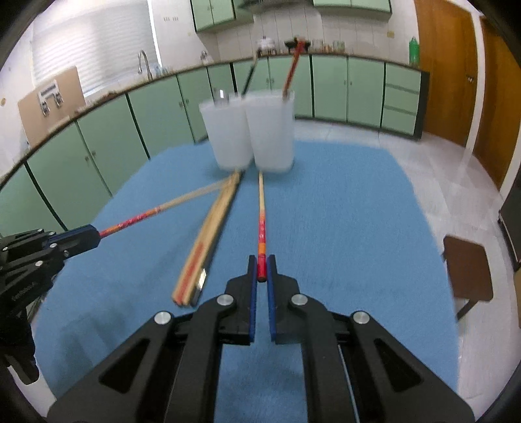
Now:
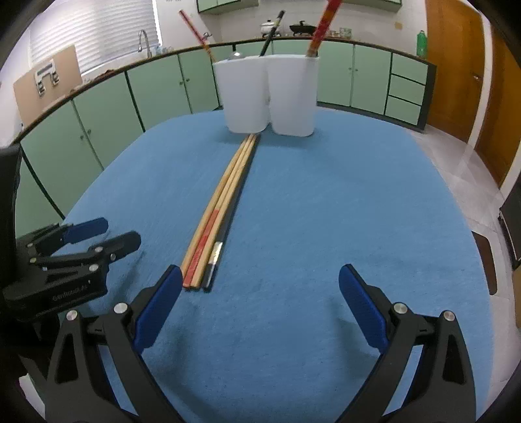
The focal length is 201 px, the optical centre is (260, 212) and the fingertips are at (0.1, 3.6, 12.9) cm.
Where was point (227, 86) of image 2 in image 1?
[213, 130]
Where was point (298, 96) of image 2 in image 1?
[276, 135]
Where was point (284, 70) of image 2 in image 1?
[261, 115]
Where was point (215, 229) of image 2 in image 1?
[201, 260]
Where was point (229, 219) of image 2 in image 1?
[212, 251]
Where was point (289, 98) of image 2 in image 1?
[268, 138]
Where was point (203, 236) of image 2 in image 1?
[192, 266]
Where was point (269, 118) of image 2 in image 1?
[252, 154]
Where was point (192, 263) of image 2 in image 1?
[183, 287]
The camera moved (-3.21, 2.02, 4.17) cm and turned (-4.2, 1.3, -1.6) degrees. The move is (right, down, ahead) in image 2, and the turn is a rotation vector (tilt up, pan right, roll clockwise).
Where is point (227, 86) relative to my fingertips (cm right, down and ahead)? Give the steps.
Match in image 1: (213, 130)
Lens distortion: too large to triangulate
Depth by eye ≈ 24.4 cm
Right of the camera ≈ -4.8 cm
Down from the camera ≈ -18.1 cm
From the fingertips = (right, down, depth) − fingertips = (-4.8, -18.1, 24.4) − (0.1, 3.6, 12.9) = (-4.9, -21.7, 11.5) cm
Between the fingers? no
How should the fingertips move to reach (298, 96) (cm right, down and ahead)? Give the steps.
Match in image 1: (276, 135)
Lens distortion: too large to triangulate
Depth by eye ≈ 23.1 cm
Right of the camera ≈ 5.0 cm
Down from the camera ≈ -15.5 cm
From the fingertips = (right, down, depth) − fingertips = (5.0, -15.5, 23.1) − (0.1, 3.6, 12.9) = (4.9, -19.1, 10.2) cm
Between the fingers? no
